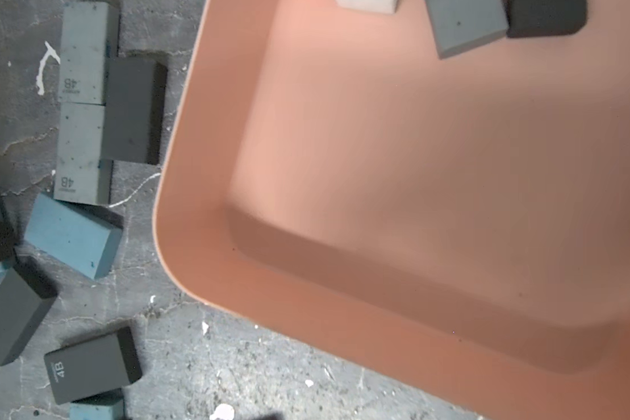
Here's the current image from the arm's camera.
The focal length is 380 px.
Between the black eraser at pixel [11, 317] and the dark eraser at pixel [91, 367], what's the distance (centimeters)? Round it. 5 cm
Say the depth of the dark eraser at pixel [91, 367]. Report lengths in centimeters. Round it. 19 cm
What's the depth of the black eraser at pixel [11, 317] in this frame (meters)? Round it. 0.19 m
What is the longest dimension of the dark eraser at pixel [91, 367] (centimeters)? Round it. 5 cm
